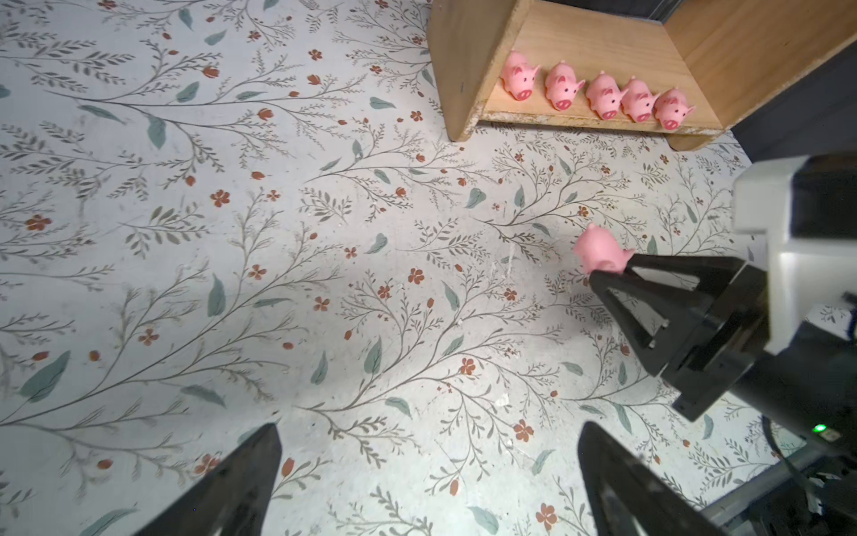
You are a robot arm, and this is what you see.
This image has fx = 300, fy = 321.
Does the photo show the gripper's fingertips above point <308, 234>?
no

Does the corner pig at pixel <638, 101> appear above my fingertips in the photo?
yes

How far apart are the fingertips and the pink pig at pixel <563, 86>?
36.1 centimeters

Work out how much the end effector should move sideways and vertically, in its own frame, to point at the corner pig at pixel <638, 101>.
right 25.3 centimeters and up 9.2 centimeters

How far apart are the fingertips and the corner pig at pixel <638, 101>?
43.0 centimeters

